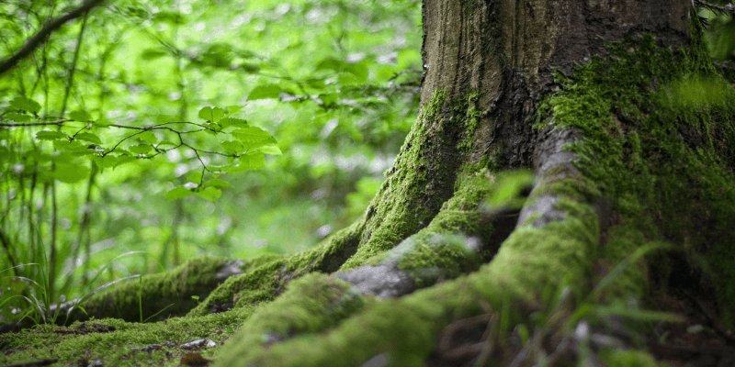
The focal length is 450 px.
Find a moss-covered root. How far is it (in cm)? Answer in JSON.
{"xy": [158, 292], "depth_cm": 116.4}
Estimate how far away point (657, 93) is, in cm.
73.4
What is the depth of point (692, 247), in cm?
63.3
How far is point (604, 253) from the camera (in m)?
0.580
